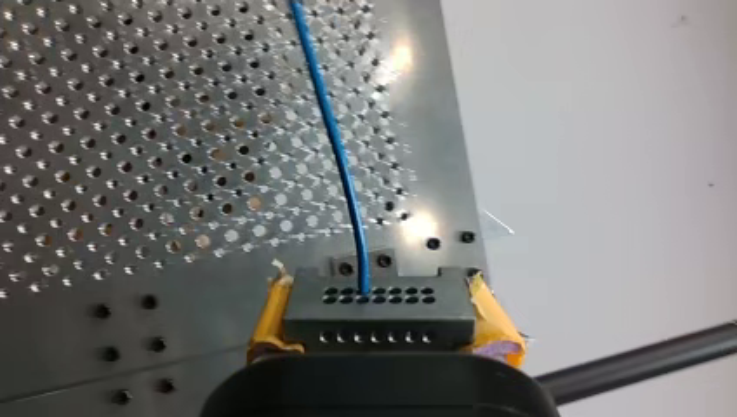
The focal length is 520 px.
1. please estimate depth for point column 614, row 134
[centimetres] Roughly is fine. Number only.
48
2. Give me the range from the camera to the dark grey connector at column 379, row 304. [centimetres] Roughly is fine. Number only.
11
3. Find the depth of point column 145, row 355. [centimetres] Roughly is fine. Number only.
37
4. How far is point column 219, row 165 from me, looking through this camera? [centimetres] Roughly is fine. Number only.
38
